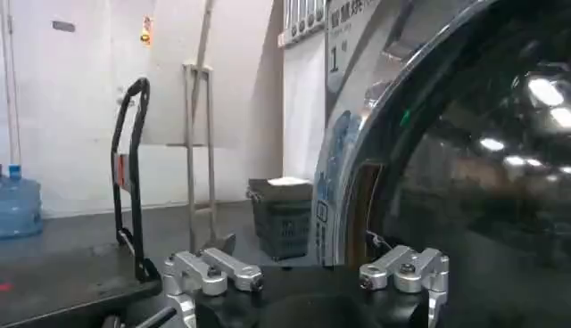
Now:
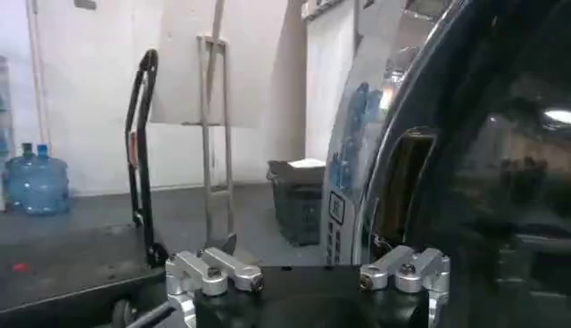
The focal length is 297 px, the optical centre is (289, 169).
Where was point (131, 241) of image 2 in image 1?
[117, 259]
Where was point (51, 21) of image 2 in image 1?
[27, 42]
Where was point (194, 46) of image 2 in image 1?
[179, 74]
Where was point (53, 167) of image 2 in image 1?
[26, 188]
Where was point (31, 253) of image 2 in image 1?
[14, 274]
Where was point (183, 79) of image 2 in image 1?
[169, 104]
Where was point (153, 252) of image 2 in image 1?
[143, 268]
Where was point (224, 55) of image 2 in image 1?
[207, 81]
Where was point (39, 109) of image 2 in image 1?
[11, 129]
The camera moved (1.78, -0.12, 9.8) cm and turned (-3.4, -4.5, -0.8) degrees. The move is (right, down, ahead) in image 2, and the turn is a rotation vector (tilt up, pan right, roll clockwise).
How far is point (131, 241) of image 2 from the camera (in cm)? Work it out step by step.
Match in image 1: (117, 259)
Lens distortion: small
Corrected for the turn = (117, 259) rotated by (3.4, 4.5, 0.8) degrees = (148, 235)
Disparity in x = 148 - 131 = 17 px
Pixels from centre = 148 - 289 = -141 px
Depth = (focal length * move right - pixels from centre * move ahead) / disparity = (297 * 1.78 - (-141) * 9.8) / 17 = (528.66 - (-1381.8)) / 17 = 1910.46 / 17 = 112.4 cm
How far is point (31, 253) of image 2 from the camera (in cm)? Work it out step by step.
Match in image 1: (14, 274)
Lens distortion: small
Corrected for the turn = (14, 274) rotated by (3.4, 4.5, 0.8) degrees = (58, 245)
Disparity in x = 58 - 31 = 27 px
Pixels from centre = 58 - 289 = -231 px
Depth = (focal length * move right - pixels from centre * move ahead) / disparity = (297 * 1.78 - (-231) * 9.8) / 27 = (528.66 - (-2263.8)) / 27 = 2792.46 / 27 = 103.4 cm
